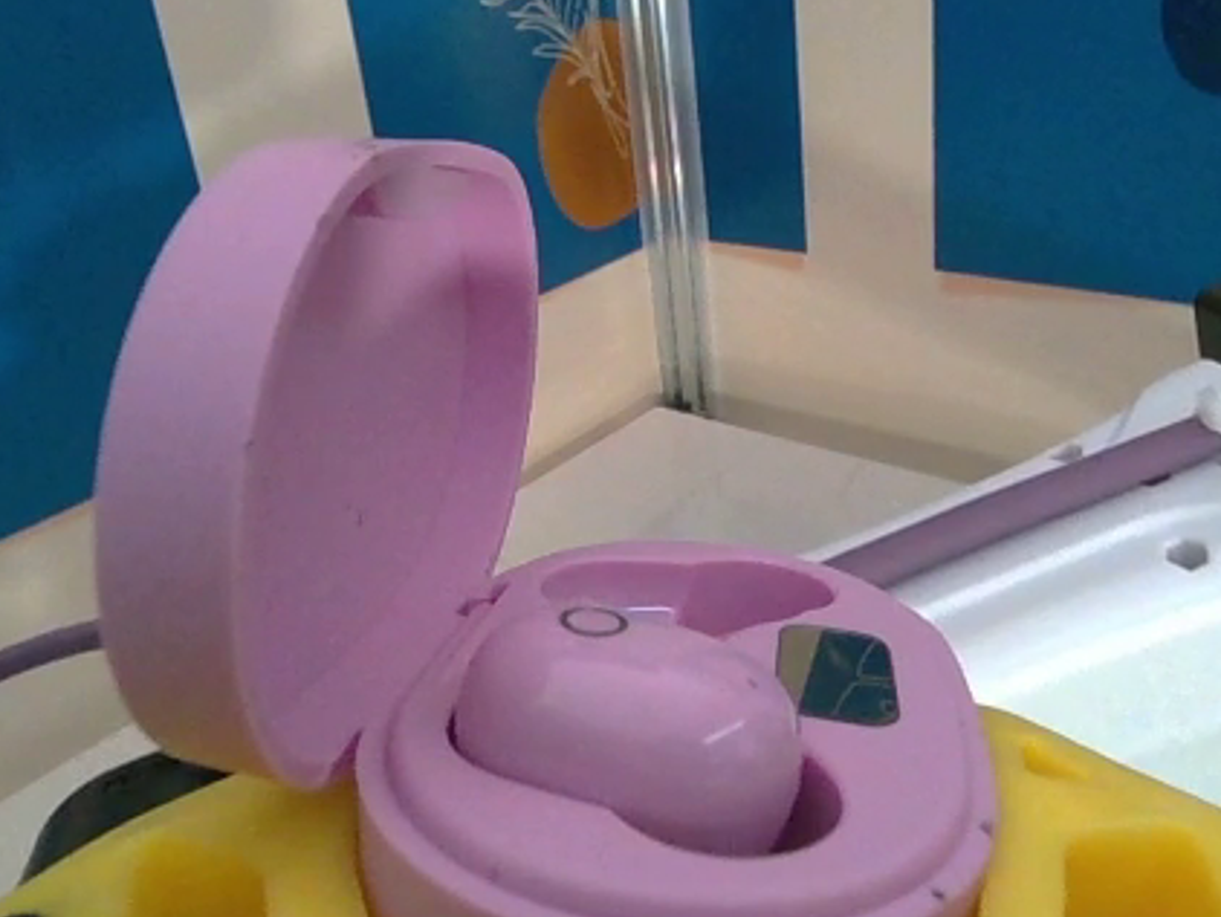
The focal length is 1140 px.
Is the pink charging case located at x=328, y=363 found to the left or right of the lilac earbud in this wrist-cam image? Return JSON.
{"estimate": "left"}
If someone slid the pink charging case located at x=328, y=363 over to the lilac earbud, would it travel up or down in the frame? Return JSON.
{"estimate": "down"}
